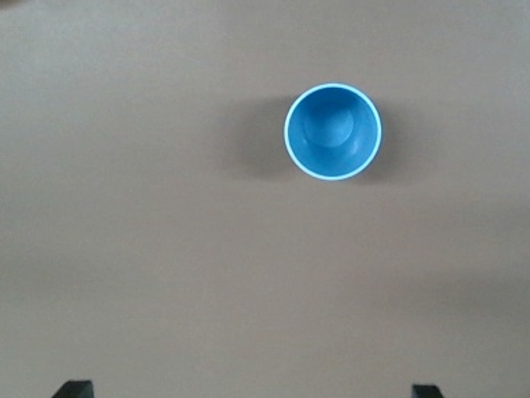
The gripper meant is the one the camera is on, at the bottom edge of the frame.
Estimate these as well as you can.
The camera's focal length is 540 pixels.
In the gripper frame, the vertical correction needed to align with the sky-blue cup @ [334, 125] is nine centimetres up.
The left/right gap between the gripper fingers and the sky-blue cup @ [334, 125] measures six centimetres right.
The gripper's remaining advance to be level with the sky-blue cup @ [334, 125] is thirty-nine centimetres.
